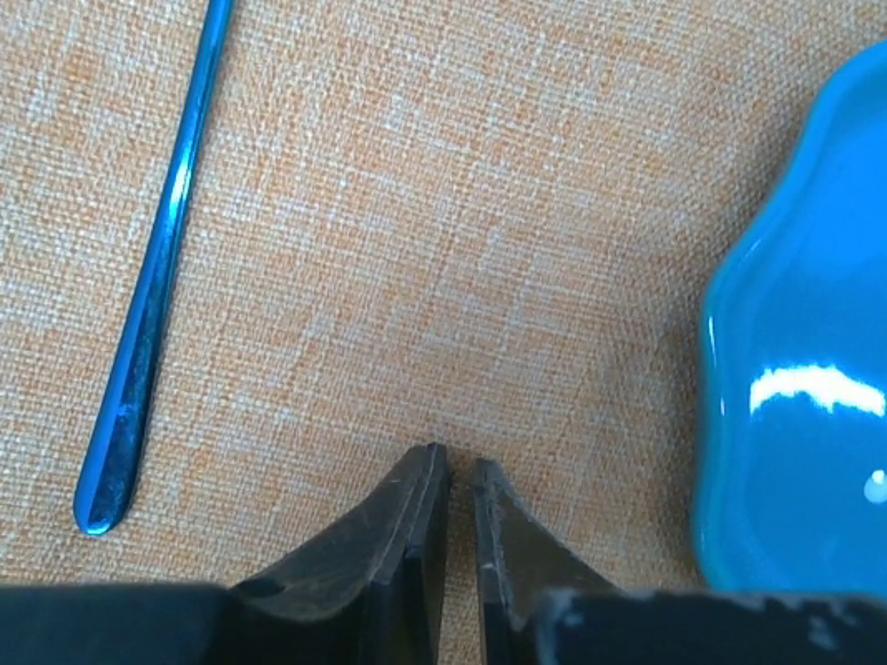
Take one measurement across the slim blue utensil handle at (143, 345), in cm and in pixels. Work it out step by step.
Actual span ≈ 10.2 cm
Opposite edges: (92, 536), (217, 77)
Apparent span = √((217 − 92)² + (536 − 77)²) = 476 px
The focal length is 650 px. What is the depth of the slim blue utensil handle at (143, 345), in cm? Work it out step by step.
Distance = focal length × actual span ÷ apparent span = 650 × 10.2 ÷ 476 = 13.9 cm
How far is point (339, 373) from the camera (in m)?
0.144
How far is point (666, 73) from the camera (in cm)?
14.3
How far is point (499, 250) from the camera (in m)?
0.145
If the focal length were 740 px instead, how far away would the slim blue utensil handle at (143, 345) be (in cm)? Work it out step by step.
Distance = focal length × actual span ÷ apparent span = 740 × 10.2 ÷ 476 = 15.9 cm
